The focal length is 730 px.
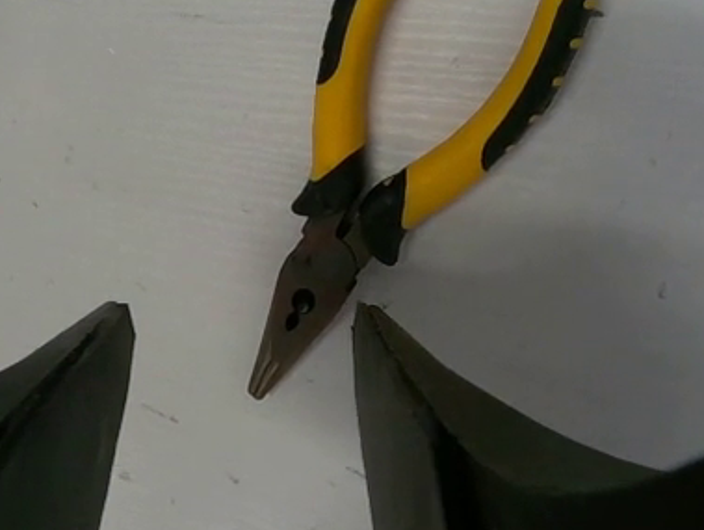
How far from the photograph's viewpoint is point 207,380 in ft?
0.84

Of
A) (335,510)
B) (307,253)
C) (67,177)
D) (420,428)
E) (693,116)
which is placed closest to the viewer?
(420,428)

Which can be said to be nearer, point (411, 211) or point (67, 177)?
point (411, 211)

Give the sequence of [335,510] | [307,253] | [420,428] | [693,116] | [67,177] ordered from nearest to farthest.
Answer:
[420,428]
[693,116]
[307,253]
[67,177]
[335,510]

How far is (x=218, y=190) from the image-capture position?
0.22 m

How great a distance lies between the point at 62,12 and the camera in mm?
215

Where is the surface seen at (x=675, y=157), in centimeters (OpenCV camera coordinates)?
(7.9, -2.7, 18.6)

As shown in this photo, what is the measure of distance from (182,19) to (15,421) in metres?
0.15

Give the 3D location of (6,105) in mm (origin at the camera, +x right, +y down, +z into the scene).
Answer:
(-117, -54, 234)

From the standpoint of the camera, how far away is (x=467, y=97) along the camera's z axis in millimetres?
193

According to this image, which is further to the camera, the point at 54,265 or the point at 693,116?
the point at 54,265

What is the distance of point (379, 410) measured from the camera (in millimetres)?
122

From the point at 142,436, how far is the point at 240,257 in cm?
9.3

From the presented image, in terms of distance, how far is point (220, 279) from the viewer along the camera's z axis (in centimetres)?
23.7

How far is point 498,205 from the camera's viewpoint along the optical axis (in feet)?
0.66

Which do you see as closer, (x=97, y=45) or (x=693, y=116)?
(x=693, y=116)

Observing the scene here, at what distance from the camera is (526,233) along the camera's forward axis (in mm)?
203

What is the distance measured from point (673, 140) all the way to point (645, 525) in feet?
0.52

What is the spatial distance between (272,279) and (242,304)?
1.5 centimetres

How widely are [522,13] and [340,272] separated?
84 mm

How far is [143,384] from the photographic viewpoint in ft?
0.87

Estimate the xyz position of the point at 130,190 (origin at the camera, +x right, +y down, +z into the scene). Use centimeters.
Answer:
(-7.3, -2.5, 23.4)

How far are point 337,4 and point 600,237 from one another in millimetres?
91
